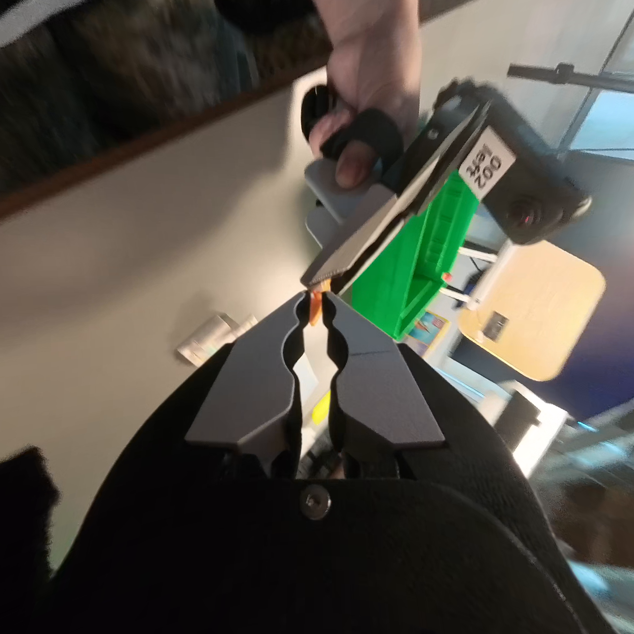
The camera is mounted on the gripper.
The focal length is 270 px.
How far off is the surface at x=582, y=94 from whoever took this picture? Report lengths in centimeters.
190.0 centimeters

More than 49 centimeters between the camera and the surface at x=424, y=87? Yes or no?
no

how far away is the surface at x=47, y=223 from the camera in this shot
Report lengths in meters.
0.143 meters

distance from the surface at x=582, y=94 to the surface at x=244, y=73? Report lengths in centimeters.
279.3 centimeters

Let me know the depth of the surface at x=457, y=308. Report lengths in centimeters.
182.0 centimeters

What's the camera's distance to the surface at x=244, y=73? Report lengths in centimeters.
39.4 centimeters

